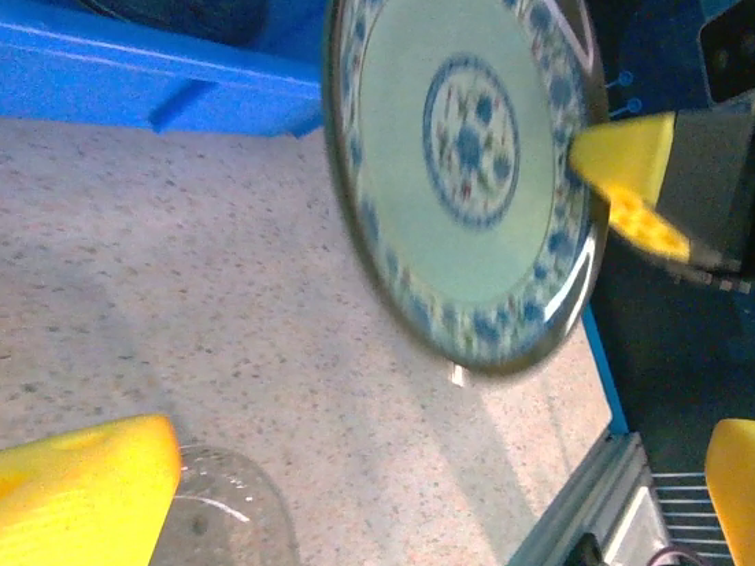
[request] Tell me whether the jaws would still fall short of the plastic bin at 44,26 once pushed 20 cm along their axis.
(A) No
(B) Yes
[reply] A
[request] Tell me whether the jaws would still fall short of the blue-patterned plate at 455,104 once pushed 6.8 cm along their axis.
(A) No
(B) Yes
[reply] B
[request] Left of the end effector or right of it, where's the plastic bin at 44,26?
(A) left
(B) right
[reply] A
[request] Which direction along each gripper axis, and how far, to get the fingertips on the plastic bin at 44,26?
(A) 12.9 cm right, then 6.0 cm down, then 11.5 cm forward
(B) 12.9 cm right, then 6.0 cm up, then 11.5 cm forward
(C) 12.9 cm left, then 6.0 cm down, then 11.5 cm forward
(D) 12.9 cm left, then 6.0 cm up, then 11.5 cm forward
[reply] D
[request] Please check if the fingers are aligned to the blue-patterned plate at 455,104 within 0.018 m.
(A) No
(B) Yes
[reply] A
